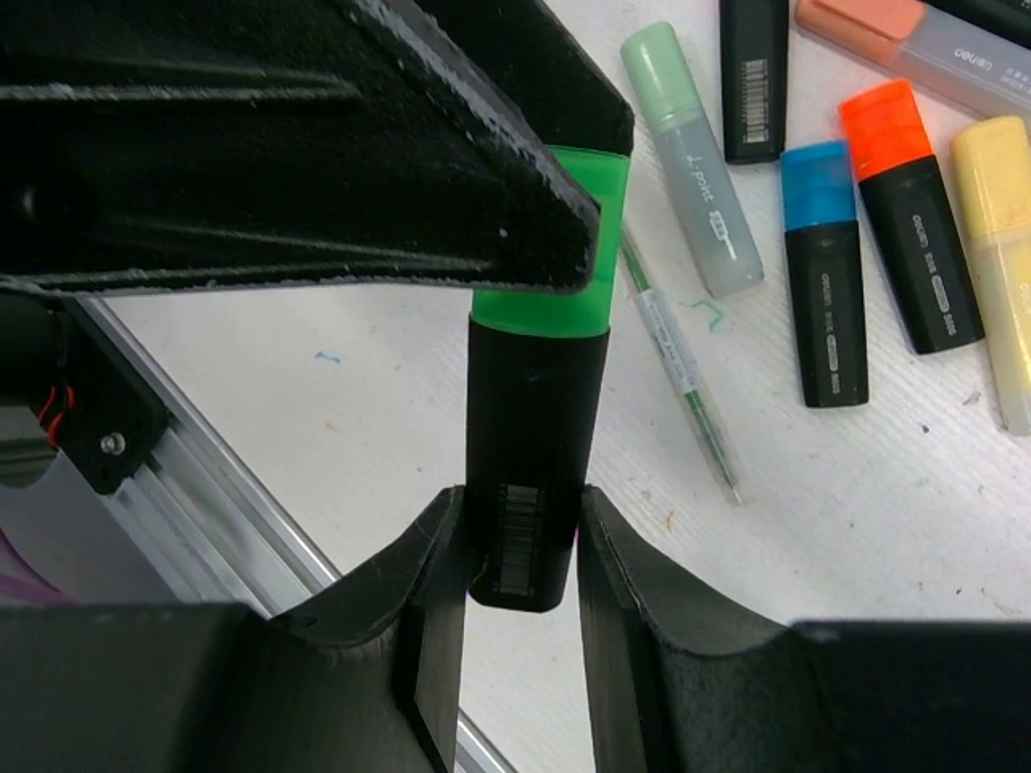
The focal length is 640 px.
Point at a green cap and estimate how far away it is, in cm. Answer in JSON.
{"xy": [653, 55], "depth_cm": 26.4}
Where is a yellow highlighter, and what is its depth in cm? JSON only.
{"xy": [989, 152], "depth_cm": 22.8}
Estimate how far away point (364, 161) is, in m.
0.077
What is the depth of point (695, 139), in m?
0.261
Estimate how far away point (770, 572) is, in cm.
27.3
